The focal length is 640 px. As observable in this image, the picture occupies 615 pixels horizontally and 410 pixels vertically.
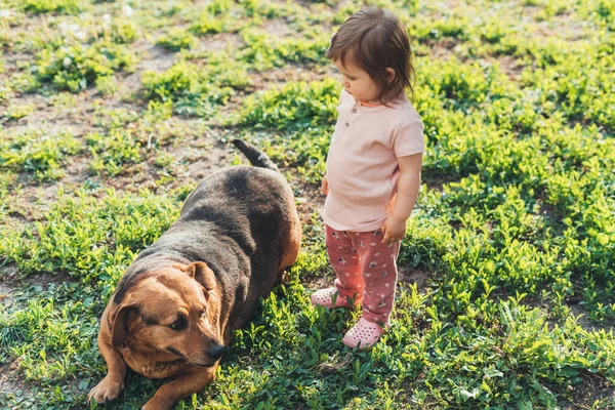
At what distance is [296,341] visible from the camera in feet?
14.6

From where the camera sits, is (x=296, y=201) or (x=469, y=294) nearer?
(x=469, y=294)

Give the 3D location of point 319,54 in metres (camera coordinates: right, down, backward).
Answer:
(0.15, -1.93, -8.23)

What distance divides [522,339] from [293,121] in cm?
365

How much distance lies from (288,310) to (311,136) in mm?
2470

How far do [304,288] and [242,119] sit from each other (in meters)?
2.64

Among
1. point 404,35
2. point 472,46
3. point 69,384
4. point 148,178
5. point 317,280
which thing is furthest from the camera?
point 472,46

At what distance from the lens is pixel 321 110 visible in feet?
22.8

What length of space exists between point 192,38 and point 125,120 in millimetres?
2082

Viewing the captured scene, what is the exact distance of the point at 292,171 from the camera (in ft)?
20.6

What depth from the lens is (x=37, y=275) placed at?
5.05 metres

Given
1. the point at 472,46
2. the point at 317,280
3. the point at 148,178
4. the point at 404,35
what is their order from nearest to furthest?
the point at 404,35 < the point at 317,280 < the point at 148,178 < the point at 472,46

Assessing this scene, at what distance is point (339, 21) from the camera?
908cm

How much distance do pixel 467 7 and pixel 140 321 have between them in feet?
24.7

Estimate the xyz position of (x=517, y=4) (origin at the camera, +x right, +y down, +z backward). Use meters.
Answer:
(3.12, -2.98, -9.53)

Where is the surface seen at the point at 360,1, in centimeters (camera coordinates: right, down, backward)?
(80, -308, -970)

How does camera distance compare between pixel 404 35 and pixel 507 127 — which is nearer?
pixel 404 35

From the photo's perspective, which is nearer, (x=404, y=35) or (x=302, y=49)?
(x=404, y=35)

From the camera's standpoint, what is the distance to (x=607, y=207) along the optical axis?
5.33 m

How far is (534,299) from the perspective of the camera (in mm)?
4766

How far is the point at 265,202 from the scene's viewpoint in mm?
4738

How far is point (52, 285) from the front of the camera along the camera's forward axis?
493 cm

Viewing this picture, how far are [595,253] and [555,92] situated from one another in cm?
280
